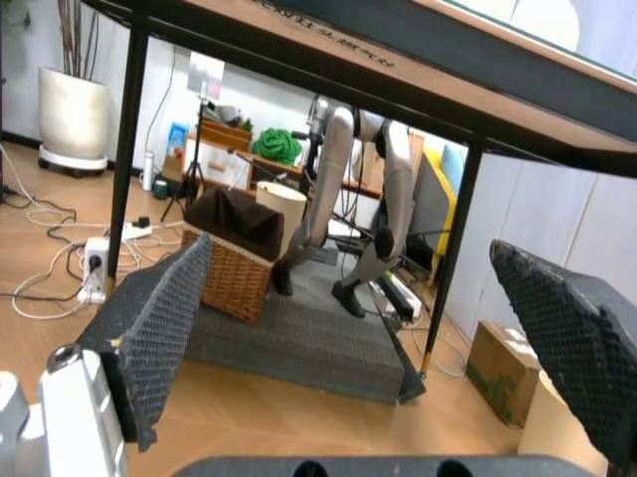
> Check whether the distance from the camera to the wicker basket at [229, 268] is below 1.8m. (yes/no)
Yes.
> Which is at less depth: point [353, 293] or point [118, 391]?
Point [118, 391].
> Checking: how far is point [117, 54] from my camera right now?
Approximately 2.41m.
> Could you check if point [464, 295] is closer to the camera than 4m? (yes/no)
Yes.
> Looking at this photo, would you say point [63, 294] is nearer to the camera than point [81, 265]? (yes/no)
Yes.
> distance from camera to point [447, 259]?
Approximately 1.24m.
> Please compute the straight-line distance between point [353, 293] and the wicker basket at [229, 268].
Approximately 0.59m.
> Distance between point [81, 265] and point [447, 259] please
Approximately 1.47m.
